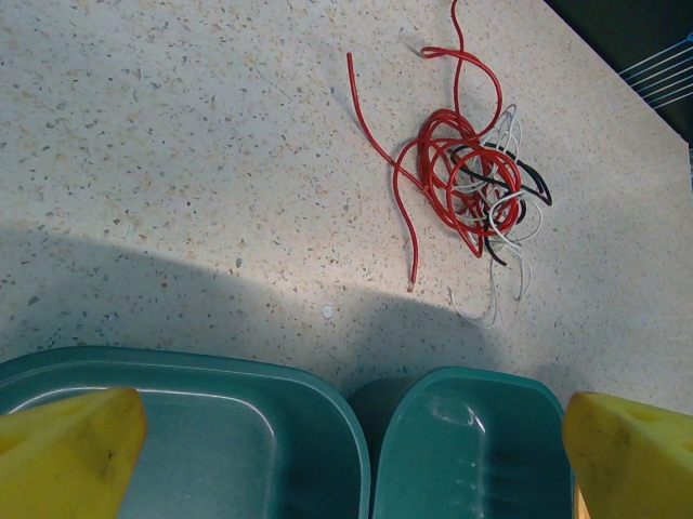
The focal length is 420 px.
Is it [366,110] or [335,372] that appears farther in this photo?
[366,110]

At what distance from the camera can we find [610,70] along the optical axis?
0.570 meters

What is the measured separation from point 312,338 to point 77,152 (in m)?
0.157

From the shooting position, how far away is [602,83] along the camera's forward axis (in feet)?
1.803

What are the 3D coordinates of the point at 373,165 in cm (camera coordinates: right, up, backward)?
(1.9, 6.7, -30.4)

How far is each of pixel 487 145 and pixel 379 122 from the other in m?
0.110

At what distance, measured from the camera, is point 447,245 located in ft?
1.095

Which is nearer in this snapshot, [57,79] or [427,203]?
[57,79]

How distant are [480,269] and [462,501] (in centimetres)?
17.5

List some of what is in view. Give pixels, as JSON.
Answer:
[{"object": "short black strand", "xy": [539, 183]}]

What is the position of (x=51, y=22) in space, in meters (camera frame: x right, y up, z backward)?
(-0.143, 0.115, -0.203)

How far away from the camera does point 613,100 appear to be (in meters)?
0.559

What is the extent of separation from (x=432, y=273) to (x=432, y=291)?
0.014m

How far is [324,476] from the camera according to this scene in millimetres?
202

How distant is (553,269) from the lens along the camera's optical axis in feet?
1.359

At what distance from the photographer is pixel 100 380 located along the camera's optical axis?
0.181 metres

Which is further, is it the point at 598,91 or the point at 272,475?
the point at 598,91

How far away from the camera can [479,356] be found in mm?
335
